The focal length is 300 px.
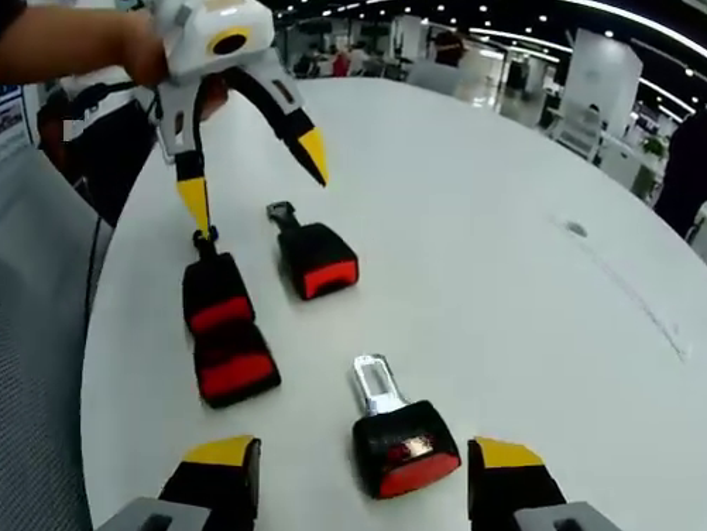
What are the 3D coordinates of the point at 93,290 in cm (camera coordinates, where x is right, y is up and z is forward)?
(-28.7, -1.8, 23.8)

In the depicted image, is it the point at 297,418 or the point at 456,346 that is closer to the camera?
the point at 297,418

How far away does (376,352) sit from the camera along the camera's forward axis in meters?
0.205

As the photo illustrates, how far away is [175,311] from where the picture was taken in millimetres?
223

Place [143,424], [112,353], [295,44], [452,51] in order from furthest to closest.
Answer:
[295,44], [452,51], [112,353], [143,424]

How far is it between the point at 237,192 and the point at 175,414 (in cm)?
29.8

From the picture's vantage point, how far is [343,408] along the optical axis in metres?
0.172

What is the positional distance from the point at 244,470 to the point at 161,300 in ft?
0.711

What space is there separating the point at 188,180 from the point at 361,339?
0.179 metres

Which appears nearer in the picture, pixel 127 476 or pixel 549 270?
pixel 127 476

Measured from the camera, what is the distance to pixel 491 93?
3.962 m

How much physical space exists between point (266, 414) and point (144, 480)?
0.330 ft

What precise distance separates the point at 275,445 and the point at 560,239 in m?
0.406

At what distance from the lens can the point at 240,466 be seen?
72 millimetres

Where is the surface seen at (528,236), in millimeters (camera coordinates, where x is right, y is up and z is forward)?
(220, 41, 331)

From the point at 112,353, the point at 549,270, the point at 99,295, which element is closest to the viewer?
the point at 112,353

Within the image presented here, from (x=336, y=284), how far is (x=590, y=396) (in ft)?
0.780

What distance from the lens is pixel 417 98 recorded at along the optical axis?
101.5cm

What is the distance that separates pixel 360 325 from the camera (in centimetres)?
22.2

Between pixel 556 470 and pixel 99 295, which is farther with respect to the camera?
pixel 99 295

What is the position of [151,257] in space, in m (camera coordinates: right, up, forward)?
(-0.220, 0.014, 0.275)

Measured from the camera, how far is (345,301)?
239 millimetres

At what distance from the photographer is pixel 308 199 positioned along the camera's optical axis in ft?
1.179
